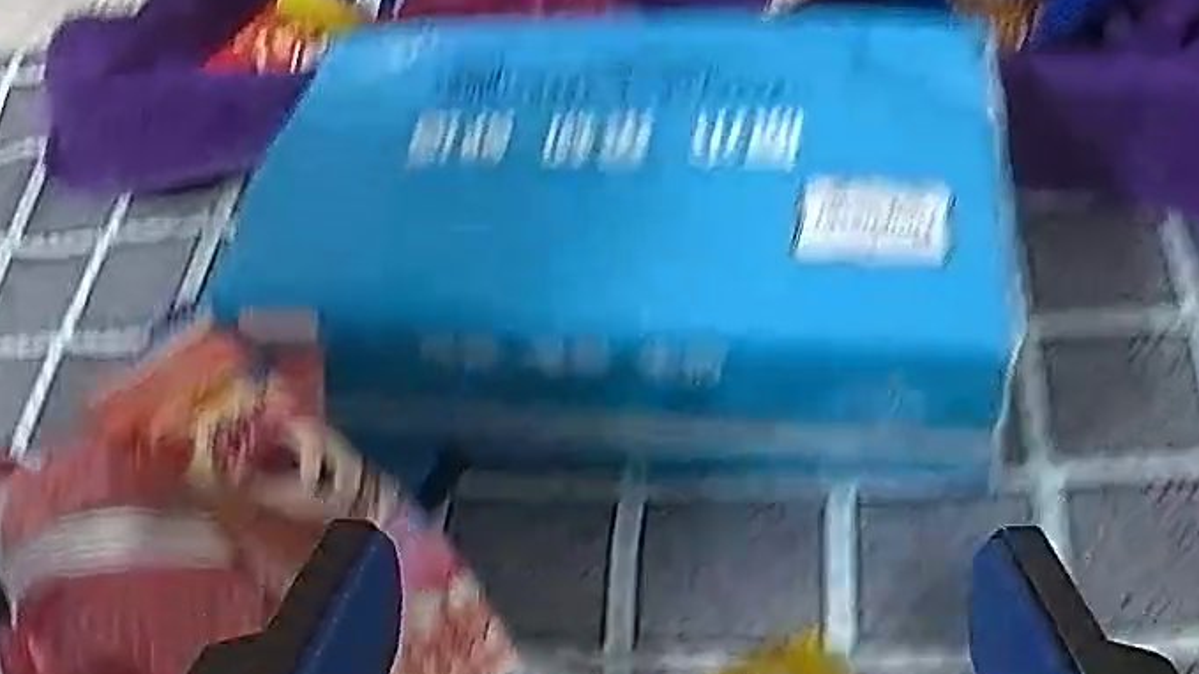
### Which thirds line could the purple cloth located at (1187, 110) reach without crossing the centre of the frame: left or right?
Right.

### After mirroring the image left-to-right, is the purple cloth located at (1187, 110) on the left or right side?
Left.

